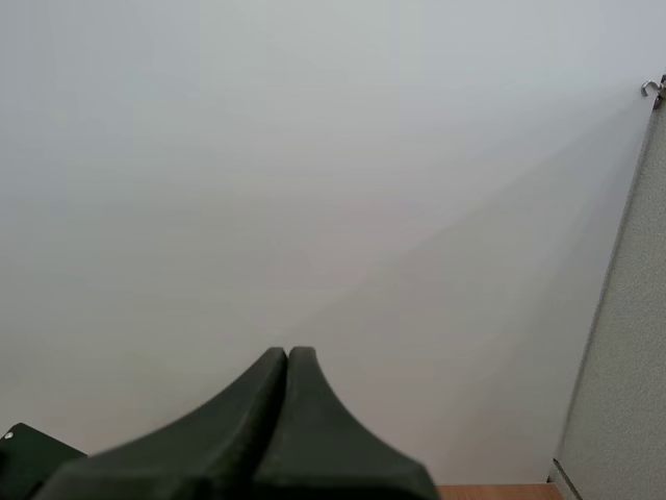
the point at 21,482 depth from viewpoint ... 36 centimetres
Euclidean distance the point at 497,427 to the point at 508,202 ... 37 centimetres
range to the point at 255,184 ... 49 centimetres
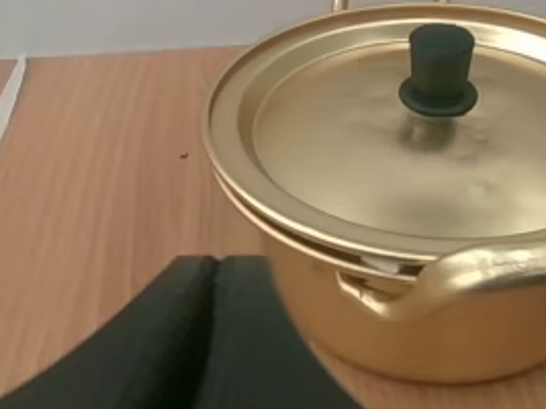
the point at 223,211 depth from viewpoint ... 37 centimetres
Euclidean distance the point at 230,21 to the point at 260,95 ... 20 centimetres
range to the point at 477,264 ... 20 centimetres
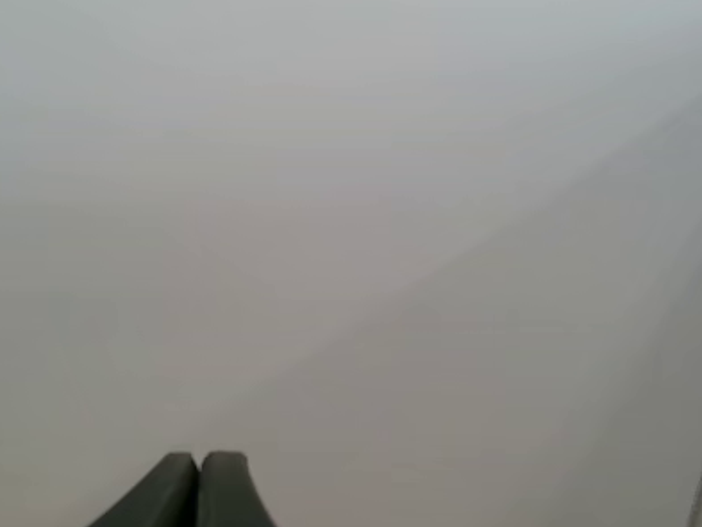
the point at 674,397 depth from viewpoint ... 59 centimetres
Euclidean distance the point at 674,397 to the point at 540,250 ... 18 centimetres
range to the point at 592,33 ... 49 centimetres
